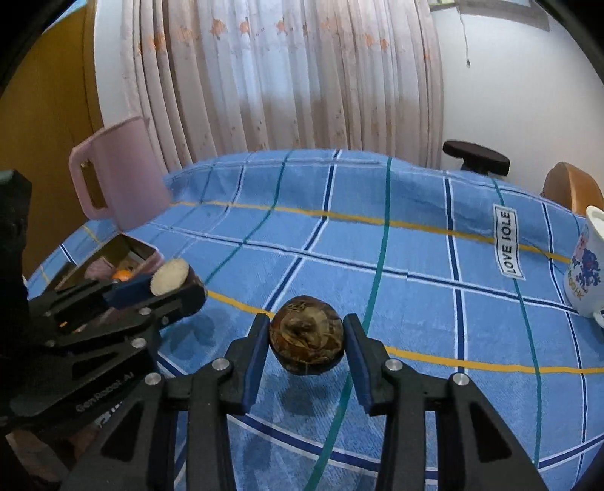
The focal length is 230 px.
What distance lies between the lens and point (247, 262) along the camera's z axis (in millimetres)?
235

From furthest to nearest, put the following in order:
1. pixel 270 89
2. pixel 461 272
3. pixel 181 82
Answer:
pixel 270 89, pixel 181 82, pixel 461 272

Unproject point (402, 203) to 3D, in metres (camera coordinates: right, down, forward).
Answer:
(0.115, -0.067, 0.251)

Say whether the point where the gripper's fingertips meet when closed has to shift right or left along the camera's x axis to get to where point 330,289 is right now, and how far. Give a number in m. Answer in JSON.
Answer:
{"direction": "right", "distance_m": 0.021}

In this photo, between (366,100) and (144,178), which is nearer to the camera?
(144,178)

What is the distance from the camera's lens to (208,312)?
0.613 feet

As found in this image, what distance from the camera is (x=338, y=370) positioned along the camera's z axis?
13.8 centimetres

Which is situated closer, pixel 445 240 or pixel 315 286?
pixel 315 286

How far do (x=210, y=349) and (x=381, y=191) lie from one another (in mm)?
248

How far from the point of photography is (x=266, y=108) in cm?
99.7

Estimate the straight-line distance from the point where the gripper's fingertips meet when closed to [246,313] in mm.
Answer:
73

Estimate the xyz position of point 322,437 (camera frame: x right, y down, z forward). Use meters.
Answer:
(0.010, 0.102, 0.105)

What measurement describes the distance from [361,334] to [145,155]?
1.517 ft

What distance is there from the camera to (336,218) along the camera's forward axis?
278 millimetres

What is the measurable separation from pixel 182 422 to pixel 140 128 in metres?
0.464

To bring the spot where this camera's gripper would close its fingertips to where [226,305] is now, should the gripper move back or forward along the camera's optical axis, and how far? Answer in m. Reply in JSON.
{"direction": "forward", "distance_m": 0.062}

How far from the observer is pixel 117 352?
6.6 centimetres

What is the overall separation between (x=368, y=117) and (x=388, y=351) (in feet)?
5.083

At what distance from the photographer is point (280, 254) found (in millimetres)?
238

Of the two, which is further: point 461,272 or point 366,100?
point 366,100

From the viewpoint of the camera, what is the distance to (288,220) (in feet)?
0.954

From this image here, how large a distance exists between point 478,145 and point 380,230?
2.138 m

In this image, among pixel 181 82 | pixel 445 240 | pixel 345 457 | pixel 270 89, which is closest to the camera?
pixel 345 457

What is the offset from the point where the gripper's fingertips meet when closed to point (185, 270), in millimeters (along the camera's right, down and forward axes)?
(-81, -29, 10)

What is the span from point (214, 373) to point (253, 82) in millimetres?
1204

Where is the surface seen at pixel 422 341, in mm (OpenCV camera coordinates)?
(84, 58, 143)

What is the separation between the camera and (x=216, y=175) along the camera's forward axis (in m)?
0.375
